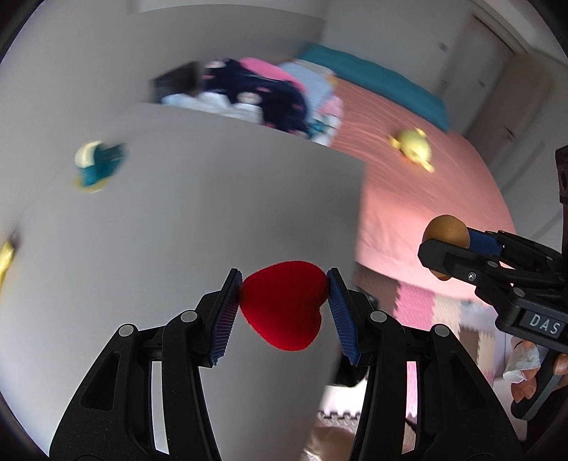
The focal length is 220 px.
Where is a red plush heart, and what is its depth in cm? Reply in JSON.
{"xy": [280, 300], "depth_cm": 10.1}
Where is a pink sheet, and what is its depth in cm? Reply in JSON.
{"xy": [401, 197], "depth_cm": 77.4}
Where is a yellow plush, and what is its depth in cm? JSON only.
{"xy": [411, 143], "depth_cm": 89.7}
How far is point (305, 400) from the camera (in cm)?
15.0
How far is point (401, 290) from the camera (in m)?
1.071
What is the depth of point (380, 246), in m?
0.900
